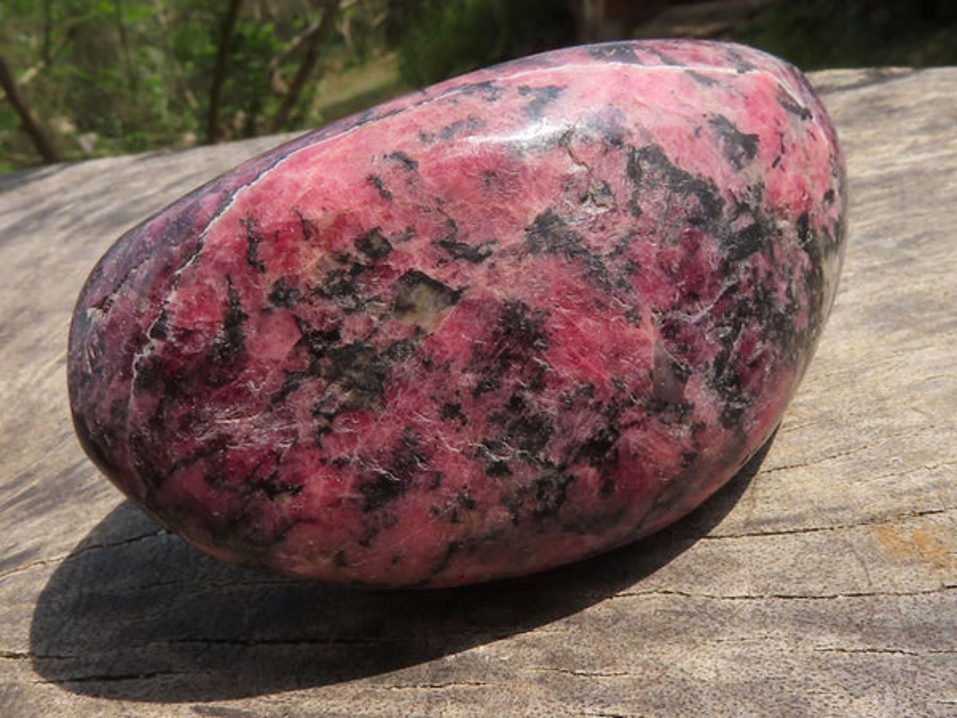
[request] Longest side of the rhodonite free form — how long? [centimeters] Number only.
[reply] 12.0
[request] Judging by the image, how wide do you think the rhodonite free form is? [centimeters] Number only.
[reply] 7.3
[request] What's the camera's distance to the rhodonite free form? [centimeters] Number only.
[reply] 24.0
